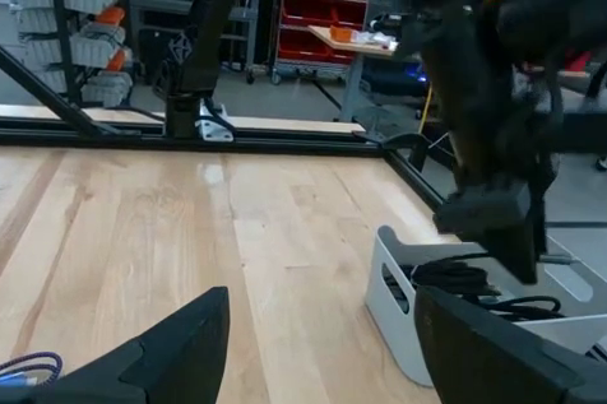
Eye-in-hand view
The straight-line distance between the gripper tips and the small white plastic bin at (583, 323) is 322 millimeters.
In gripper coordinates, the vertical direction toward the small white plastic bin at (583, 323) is down.
